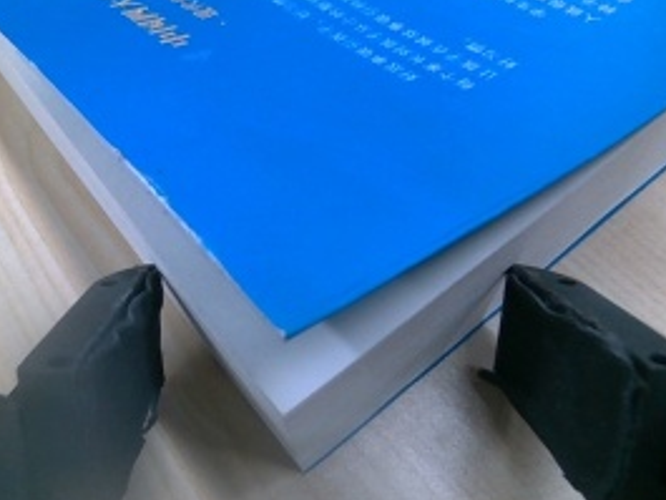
the point at (217,227) distance from viewpoint (millimeters)	64
est. distance the point at (282,498) to the point at (222,202) (millimeters)	59
distance from the point at (252,199) to the point at (285,448) (millimeters)	54
farther item, the point at (282,498) vs the point at (222,202)	point at (282,498)
the point at (167,383) to the point at (8,280) straight line (millimeters)	46
